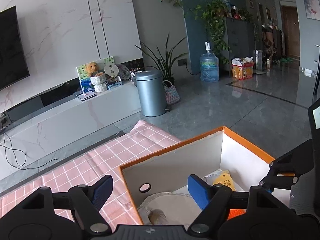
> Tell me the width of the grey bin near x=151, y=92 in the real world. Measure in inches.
The grey bin near x=151, y=92: about 9.0 in.
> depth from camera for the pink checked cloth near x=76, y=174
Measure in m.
0.423 m, roughly.
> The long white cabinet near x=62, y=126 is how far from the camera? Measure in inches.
Its depth is about 51.3 in.
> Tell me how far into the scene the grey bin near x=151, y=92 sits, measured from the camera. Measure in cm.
Around 145.6 cm.
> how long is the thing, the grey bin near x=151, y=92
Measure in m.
I'd guess 0.420 m.
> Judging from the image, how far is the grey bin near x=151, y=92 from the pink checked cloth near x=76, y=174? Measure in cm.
115.8 cm or so.
